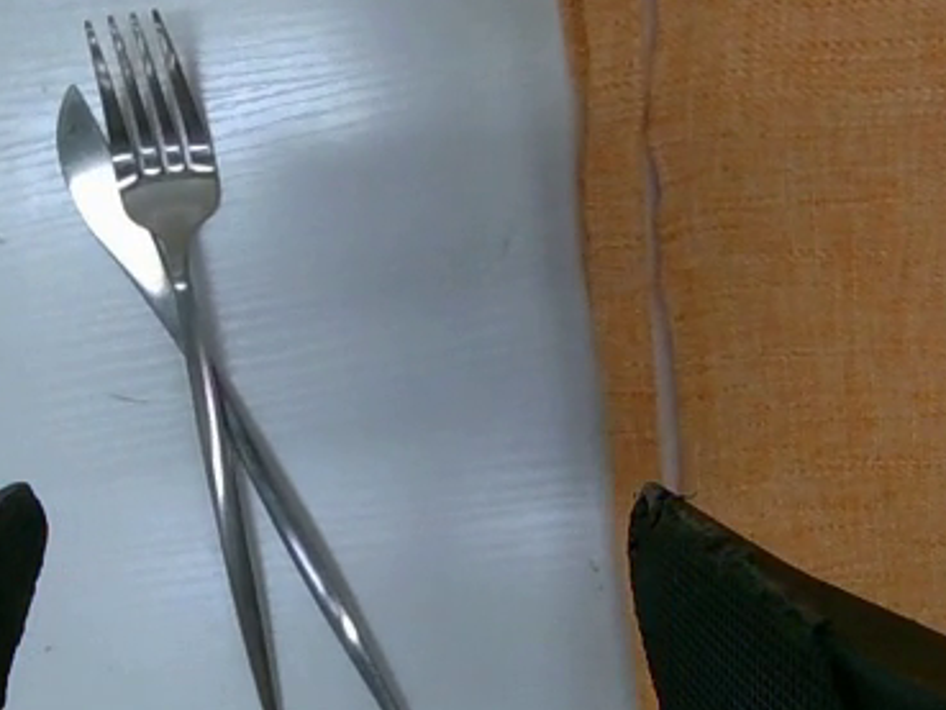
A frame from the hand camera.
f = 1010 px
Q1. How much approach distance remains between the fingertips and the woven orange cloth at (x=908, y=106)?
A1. ~5.1 inches

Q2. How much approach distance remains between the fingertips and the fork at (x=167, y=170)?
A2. ~5.2 inches

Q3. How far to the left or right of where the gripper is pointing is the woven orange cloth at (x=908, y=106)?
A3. Right: 5.5 inches

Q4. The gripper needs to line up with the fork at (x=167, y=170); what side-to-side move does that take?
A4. Left: 1.9 inches

